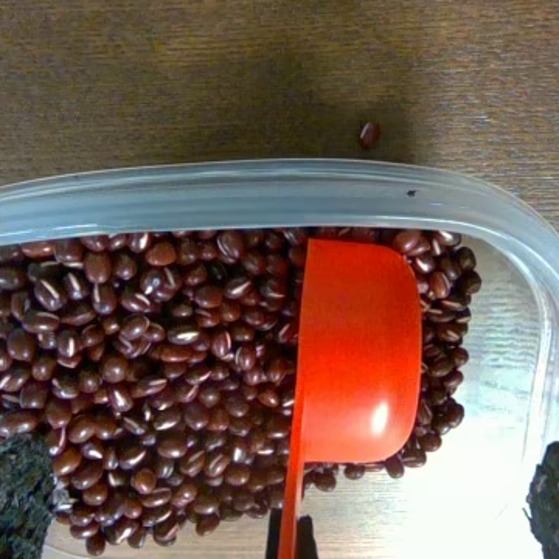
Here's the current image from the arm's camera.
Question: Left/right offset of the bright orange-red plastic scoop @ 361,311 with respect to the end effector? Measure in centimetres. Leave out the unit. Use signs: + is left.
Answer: -1.4

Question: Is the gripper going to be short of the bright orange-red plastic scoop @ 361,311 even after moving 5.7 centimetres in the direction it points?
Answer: No

